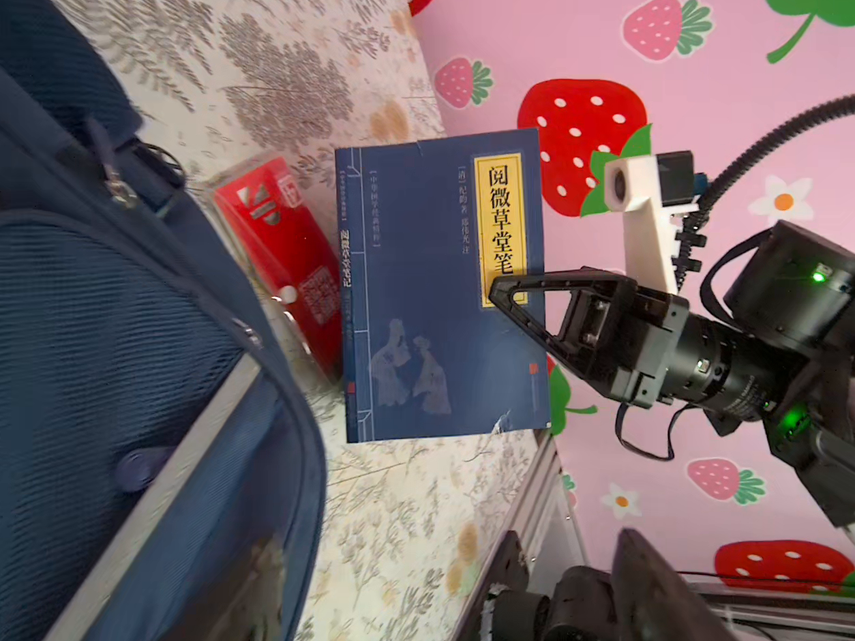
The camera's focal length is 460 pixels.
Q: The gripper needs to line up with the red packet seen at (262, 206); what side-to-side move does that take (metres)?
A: 0.136 metres to the left
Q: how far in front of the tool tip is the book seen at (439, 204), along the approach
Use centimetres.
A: around 22.8 centimetres
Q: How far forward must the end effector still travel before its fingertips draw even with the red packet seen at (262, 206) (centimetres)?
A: around 27.0 centimetres
